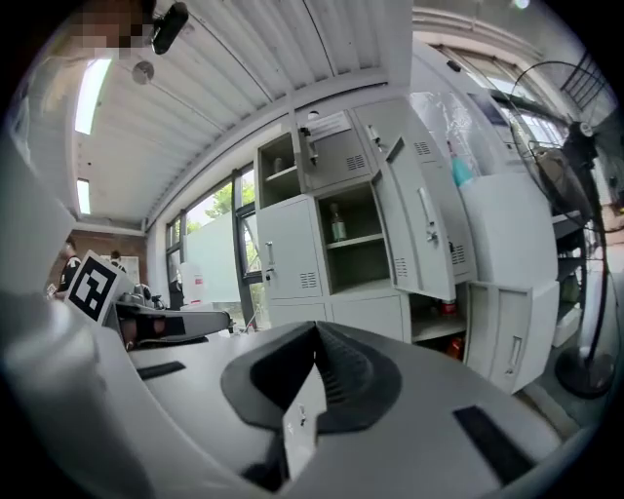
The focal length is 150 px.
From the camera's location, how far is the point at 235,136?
1.376 meters

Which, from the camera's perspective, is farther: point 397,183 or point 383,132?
point 383,132

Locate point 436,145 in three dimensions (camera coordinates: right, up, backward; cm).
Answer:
(51.0, 44.0, -43.9)

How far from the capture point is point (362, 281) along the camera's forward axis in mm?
854

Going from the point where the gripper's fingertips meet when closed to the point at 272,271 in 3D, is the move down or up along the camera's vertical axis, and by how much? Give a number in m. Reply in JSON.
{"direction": "down", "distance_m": 0.049}

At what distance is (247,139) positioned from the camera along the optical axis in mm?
1415

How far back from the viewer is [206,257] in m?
2.017

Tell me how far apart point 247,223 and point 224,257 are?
1.878 ft

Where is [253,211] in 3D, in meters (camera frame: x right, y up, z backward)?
(-0.767, 0.459, -1.688)

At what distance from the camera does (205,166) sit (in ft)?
5.456

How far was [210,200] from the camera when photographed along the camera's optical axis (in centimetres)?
212.3

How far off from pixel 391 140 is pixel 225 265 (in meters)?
2.148

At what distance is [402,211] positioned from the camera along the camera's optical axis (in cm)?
38.6

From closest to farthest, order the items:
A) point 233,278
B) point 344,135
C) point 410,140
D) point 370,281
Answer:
point 410,140
point 344,135
point 370,281
point 233,278

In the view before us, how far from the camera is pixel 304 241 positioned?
61.3cm

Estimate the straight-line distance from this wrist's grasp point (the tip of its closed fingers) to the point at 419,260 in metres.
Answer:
0.380

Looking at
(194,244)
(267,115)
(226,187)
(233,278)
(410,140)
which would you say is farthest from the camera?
(194,244)

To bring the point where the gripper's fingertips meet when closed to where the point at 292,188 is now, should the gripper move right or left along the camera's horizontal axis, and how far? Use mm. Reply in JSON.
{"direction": "left", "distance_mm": 139}

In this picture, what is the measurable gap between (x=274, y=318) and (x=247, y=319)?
1228 millimetres

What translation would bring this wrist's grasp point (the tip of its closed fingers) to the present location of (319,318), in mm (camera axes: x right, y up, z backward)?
(21, -230, -465)

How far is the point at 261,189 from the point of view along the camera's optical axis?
741mm

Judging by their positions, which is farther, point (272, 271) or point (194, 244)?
point (194, 244)

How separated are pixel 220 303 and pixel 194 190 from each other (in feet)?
6.240

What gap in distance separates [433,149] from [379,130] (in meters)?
0.249

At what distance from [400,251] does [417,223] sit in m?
0.131

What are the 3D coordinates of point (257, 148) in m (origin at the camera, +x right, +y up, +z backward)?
(-0.351, 0.613, -0.757)

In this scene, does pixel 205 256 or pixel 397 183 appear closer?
pixel 397 183
